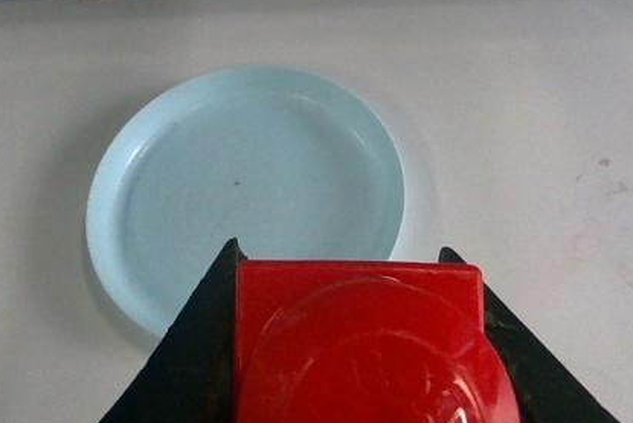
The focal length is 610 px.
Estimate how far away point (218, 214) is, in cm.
35.6
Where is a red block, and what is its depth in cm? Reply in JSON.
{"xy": [371, 373], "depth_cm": 6.1}
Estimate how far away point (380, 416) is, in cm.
6.0
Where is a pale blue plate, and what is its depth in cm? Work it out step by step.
Location: (241, 190)
Endpoints: (86, 238), (387, 134)
Span in pixels = √((387 − 86)² + (238 − 134)²) = 318 px
True span ≈ 18.1 cm
Depth = focal length × true span / span in pixels = 610 × 18.1 / 318 = 34.7 cm
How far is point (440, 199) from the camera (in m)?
0.35
